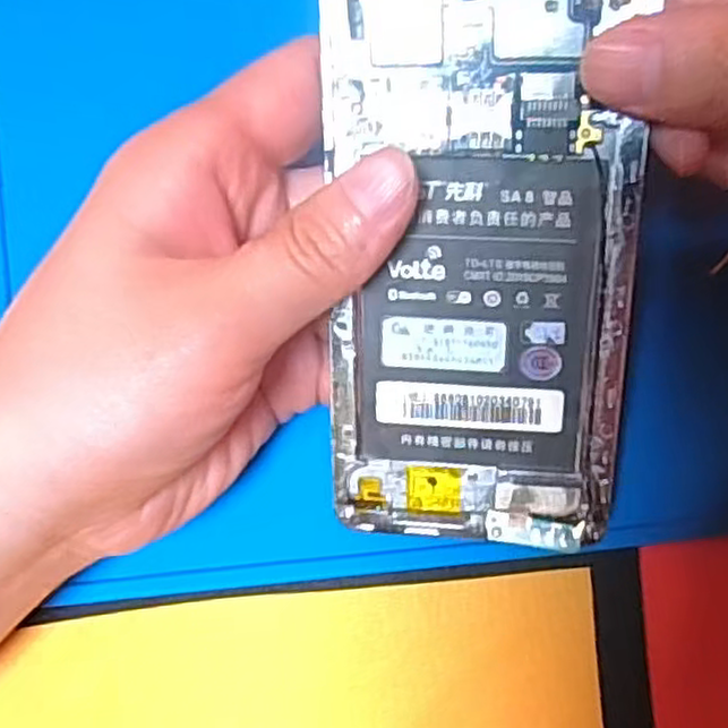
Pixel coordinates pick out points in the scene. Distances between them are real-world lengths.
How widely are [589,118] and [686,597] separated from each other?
137 mm

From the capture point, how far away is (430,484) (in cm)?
20.1

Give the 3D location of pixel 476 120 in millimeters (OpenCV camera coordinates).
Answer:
(24, -51, 175)

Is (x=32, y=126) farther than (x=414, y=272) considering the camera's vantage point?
Yes

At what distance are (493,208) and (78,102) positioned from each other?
14.1 cm

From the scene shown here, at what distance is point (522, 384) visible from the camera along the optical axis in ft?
0.628

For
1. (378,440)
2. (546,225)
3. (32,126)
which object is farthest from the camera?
(32,126)

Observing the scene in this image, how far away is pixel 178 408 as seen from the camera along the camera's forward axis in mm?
163

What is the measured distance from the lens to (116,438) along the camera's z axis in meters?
0.162

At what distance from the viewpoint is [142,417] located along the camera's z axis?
16.2 centimetres

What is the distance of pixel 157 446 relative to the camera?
16.5 cm

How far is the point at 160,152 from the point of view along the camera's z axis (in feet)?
0.568

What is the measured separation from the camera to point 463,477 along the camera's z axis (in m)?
0.199

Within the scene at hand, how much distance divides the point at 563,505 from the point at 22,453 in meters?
0.123

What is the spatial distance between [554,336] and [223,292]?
7.6cm

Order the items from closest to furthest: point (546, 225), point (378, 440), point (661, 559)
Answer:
1. point (546, 225)
2. point (378, 440)
3. point (661, 559)

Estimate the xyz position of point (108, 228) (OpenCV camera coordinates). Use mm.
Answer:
(-51, -27, 168)

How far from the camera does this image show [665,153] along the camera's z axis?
17.3cm

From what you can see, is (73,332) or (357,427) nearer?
(73,332)

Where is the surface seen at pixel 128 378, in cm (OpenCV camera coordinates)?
(-4.5, 0.3, 16.0)

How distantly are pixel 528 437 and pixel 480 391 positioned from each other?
1.7cm

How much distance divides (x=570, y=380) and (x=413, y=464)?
44 mm

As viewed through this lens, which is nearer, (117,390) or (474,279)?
(117,390)
